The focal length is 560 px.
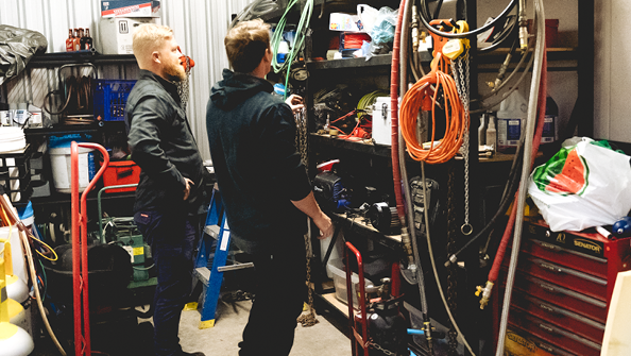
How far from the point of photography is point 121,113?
4.65 meters

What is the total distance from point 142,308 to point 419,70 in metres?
2.87

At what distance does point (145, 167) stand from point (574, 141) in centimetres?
207

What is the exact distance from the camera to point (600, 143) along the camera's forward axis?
2432 mm

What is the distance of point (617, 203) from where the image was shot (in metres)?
2.21

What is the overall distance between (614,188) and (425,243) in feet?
3.15

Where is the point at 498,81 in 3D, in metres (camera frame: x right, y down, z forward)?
(0.79, -0.42, 2.42)

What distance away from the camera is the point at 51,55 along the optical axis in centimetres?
454

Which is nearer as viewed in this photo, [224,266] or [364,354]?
[364,354]

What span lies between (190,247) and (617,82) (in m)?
2.40

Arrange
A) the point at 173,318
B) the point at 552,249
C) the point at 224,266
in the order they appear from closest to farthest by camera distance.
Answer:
the point at 552,249
the point at 173,318
the point at 224,266

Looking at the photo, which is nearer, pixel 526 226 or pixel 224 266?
pixel 526 226

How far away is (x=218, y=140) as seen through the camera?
2629 mm

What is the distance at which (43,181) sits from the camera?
4560mm

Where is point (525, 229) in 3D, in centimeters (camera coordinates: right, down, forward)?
(92, 22, 247)

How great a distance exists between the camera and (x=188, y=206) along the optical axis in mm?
3079

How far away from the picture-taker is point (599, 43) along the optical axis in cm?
286

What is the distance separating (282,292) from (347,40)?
168cm

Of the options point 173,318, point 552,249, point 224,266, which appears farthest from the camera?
point 224,266

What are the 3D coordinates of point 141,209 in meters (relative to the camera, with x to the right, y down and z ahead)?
(-0.93, 0.17, 2.99)

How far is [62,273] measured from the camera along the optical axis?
326cm

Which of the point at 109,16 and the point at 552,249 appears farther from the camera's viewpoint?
the point at 109,16

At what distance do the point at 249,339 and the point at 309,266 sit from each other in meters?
1.19
